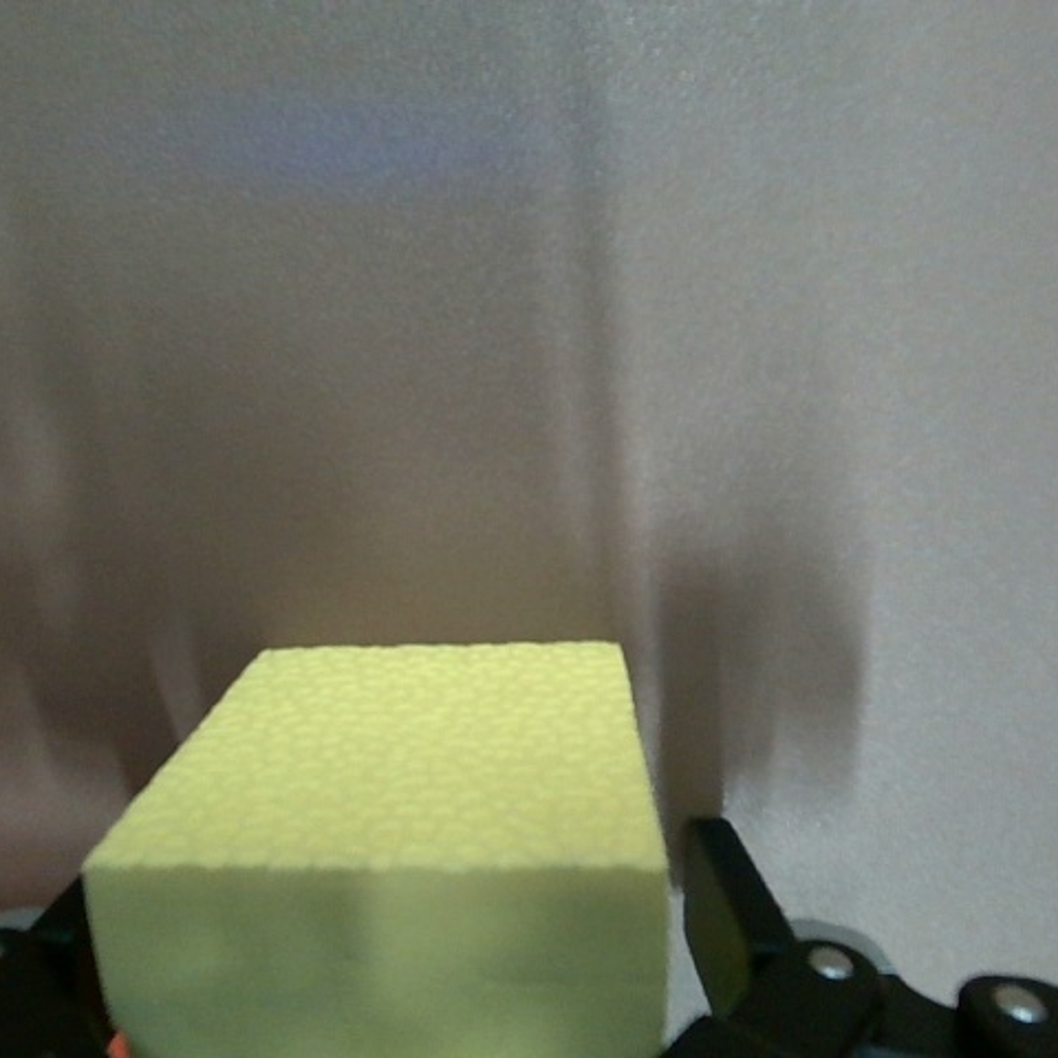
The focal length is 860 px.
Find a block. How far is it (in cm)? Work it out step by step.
Position in the image: (397, 854)
Edge pixels: (93, 850), (662, 850)
Apparent span = 662 - 93 = 569 px
Actual span: about 6.1 cm
Distance = focal length * actual span / apparent span = 860 * 6.1 / 569 = 9.2 cm
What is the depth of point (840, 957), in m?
0.105
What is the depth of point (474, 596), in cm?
13.6
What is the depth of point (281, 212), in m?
0.123
